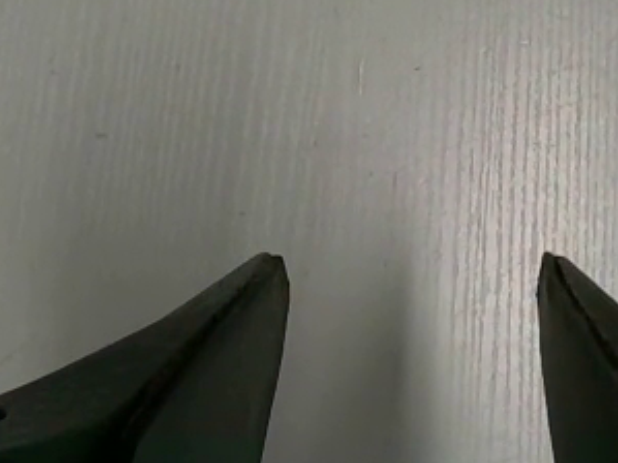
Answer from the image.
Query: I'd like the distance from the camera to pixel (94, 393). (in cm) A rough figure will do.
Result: 9 centimetres
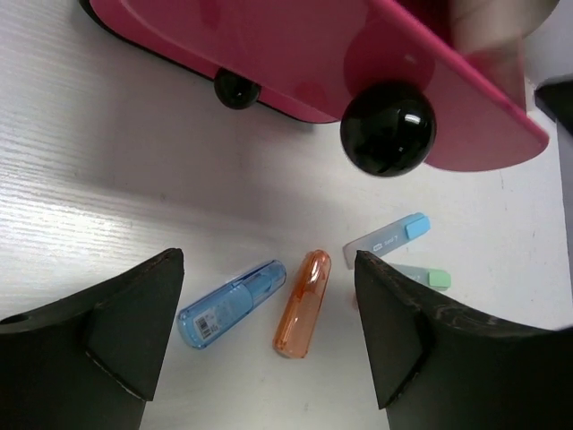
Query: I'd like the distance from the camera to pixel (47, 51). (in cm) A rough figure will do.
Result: 19 centimetres
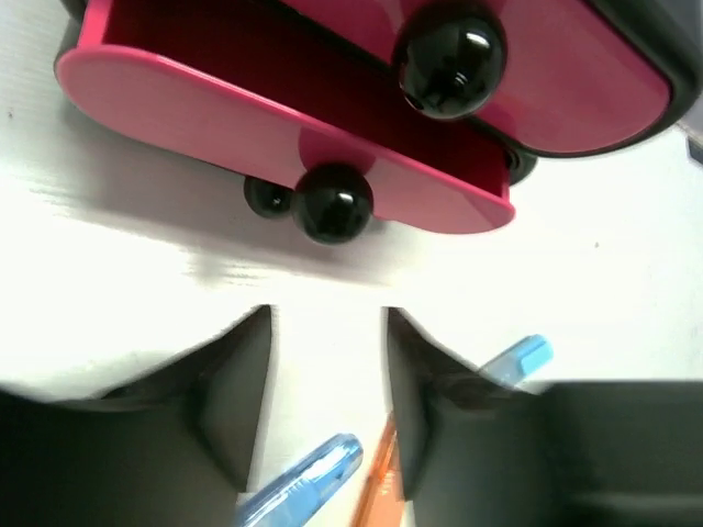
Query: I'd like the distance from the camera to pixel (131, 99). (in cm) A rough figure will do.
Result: 13 centimetres
